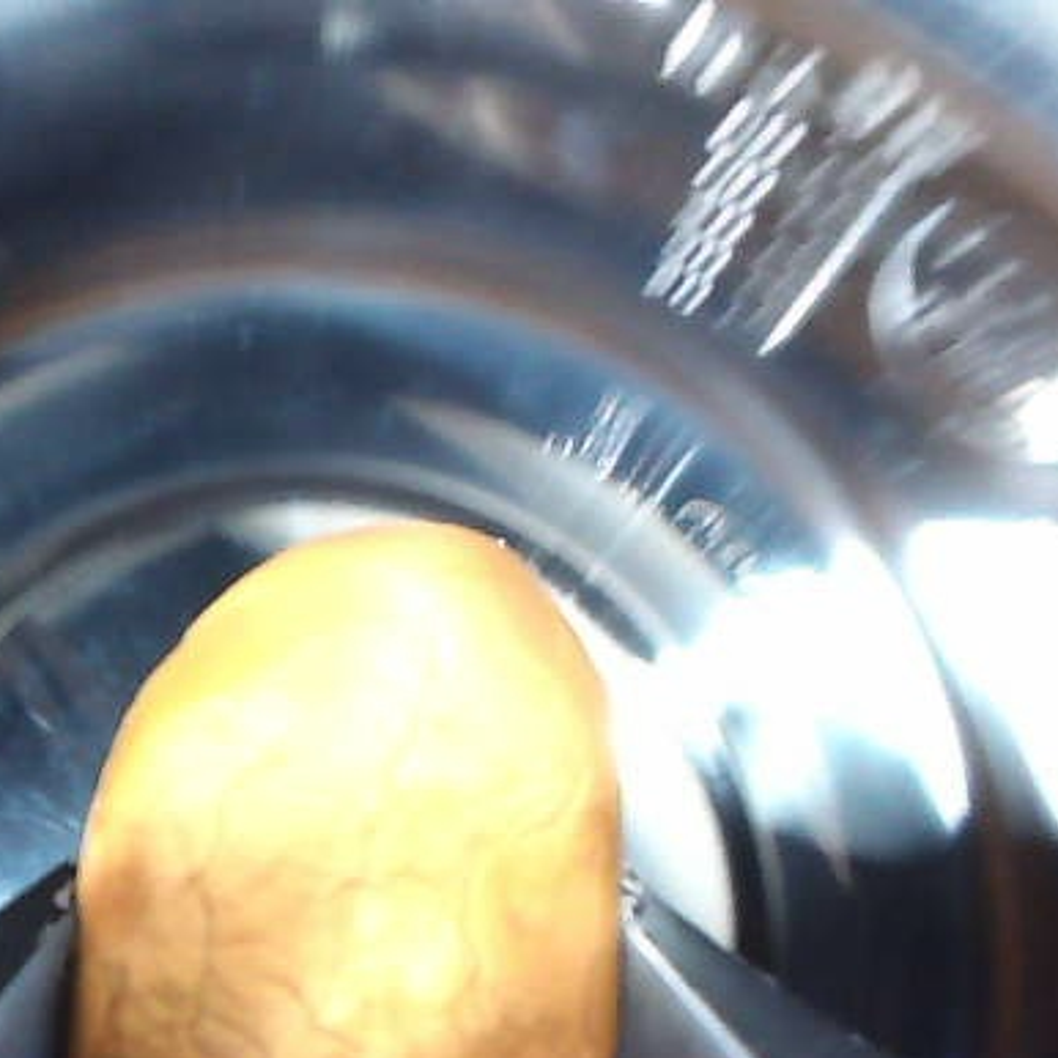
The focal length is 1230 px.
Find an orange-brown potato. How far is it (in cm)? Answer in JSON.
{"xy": [346, 892], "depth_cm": 9.5}
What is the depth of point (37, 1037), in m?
0.104
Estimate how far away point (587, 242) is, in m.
0.139
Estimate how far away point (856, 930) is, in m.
0.158
